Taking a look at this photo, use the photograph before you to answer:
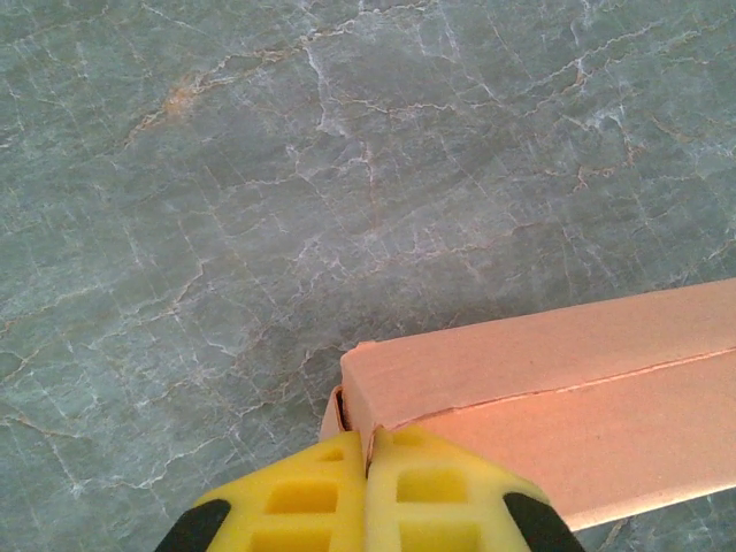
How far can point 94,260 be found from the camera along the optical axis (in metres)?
0.18

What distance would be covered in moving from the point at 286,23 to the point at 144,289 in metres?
0.14

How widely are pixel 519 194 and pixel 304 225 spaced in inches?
4.14

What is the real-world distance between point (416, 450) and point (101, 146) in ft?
0.60

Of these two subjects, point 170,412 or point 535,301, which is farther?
point 535,301

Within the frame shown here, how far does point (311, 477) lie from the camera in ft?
0.23

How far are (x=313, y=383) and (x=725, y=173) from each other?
24.3 centimetres

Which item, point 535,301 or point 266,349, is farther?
point 535,301

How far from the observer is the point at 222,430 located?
0.19 m

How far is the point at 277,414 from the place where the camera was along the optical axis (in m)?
0.19

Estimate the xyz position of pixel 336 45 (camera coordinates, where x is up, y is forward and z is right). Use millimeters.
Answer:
(108, 210, -12)

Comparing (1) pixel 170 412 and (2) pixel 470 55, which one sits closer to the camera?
(1) pixel 170 412

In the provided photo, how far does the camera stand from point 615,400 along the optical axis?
0.355 feet

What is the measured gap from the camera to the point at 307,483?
71 mm

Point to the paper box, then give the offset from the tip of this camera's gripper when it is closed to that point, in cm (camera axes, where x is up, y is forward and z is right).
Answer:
[552, 368], offset (1.2, 1.6, 4.5)

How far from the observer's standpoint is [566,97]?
0.23 meters

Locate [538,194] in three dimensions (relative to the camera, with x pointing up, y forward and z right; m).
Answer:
(0.040, 0.221, 0.087)

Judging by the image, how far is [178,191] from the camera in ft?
0.63
